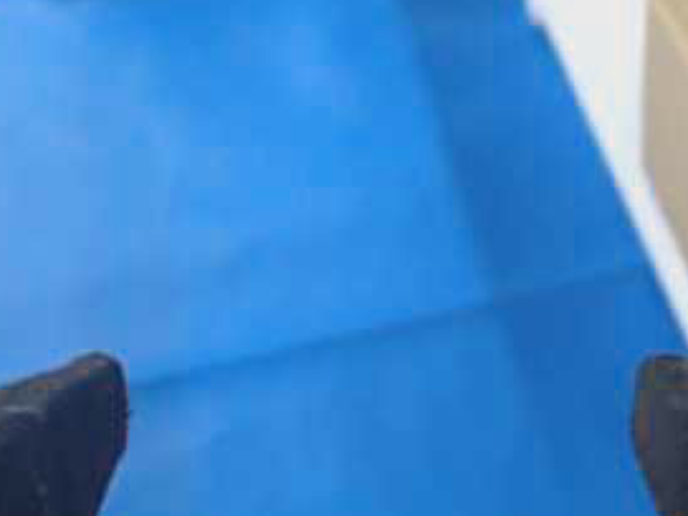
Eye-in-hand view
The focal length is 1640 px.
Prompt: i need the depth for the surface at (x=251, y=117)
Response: That's 569 mm.

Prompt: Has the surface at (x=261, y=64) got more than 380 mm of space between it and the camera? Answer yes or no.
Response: yes

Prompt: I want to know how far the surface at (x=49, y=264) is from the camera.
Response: 534 mm.

